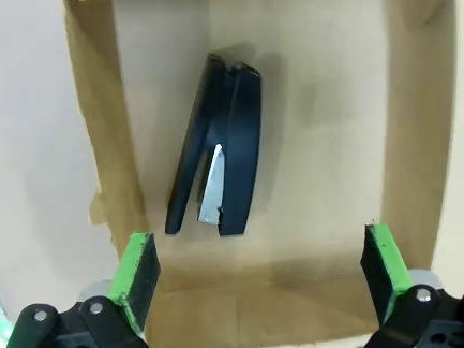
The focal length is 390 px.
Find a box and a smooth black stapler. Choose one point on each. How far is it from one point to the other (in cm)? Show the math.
Box: at (421, 73), depth ≈ 21.0 cm
Smooth black stapler: at (224, 130), depth ≈ 23.5 cm
Difference across the image ≈ 12.1 cm
Depth difference = 23.5 - 21.0 = 2.5 cm
Distance = √(difference across the image² + depth difference²) = √(12.1² + 2.5²) = 12.4 cm
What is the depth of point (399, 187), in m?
0.256
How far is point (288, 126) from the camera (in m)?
0.264
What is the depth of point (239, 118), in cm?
23.1
